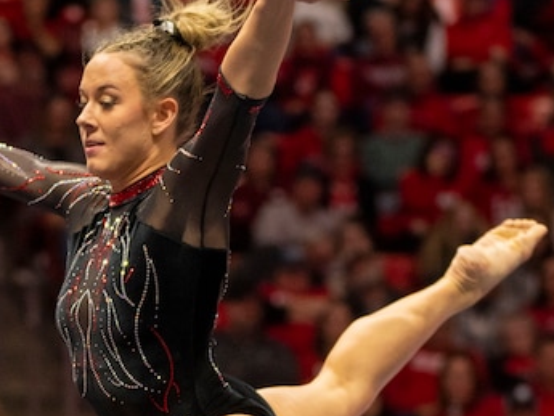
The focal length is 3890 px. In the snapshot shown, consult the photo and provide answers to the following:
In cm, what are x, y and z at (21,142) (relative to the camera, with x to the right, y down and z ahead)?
(-139, -36, 2112)

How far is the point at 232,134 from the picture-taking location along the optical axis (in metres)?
8.79

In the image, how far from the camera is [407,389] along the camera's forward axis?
1997 centimetres

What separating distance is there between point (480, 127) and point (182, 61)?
45.9 ft

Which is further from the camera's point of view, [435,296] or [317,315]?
[317,315]

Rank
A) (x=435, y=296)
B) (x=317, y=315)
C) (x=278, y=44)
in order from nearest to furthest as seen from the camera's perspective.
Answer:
(x=278, y=44) < (x=435, y=296) < (x=317, y=315)

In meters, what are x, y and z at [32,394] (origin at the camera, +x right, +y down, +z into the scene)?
(-1.24, 0.94, 19.70)

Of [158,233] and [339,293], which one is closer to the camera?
[158,233]

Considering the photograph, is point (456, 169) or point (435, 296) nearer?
point (435, 296)

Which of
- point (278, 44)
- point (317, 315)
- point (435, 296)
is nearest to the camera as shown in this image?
point (278, 44)

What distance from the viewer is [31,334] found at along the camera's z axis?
20682 millimetres

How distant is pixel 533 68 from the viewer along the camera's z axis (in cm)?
2518

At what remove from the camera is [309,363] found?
19.7 meters

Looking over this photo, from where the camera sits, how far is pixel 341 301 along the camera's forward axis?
2006 cm

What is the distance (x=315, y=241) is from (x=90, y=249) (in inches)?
450

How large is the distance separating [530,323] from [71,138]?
2696 mm

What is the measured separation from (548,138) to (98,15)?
3124 mm

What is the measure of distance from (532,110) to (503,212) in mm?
2245

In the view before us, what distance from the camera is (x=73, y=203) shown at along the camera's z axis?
10.1 meters

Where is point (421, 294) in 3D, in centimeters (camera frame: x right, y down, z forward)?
(41, 24, 1096)

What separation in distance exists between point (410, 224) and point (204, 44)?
1252 cm

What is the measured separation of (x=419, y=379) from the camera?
20.0 metres

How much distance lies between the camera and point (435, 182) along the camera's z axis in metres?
22.6
